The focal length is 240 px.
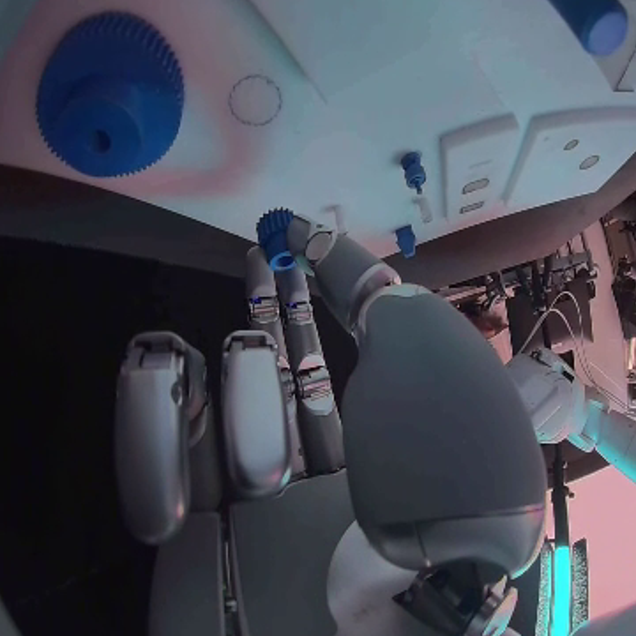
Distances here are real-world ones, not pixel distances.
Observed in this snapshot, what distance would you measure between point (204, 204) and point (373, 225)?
0.152 metres

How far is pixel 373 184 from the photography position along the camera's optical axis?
0.164 m

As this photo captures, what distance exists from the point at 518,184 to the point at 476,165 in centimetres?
6.7

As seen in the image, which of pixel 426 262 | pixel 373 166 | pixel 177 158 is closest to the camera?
pixel 177 158

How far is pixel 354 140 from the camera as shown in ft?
0.404

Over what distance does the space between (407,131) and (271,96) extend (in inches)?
3.09

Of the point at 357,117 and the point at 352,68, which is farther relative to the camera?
the point at 357,117

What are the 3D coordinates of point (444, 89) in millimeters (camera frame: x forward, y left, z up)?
(88, -59, 94)

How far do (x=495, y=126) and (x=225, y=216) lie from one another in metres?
0.189

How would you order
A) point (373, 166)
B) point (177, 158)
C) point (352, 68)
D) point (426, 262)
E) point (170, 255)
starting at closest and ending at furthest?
point (352, 68), point (177, 158), point (373, 166), point (170, 255), point (426, 262)

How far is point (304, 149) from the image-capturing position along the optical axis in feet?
0.409

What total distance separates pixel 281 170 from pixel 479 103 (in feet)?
0.397

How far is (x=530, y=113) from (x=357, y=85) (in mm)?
116

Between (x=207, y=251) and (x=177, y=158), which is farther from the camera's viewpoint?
(x=207, y=251)

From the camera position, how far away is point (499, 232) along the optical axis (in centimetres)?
27.8

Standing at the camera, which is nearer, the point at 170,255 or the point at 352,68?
the point at 352,68

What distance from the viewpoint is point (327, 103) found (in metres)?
0.096

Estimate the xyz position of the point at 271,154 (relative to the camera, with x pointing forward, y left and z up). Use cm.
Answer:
(12.4, 2.8, 7.4)

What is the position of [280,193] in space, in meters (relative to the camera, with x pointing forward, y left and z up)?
(0.157, 0.027, 0.069)

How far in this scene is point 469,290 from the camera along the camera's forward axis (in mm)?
1342

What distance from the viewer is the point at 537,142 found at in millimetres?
101

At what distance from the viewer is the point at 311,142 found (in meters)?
0.120

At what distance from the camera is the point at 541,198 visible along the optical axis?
7.02 inches
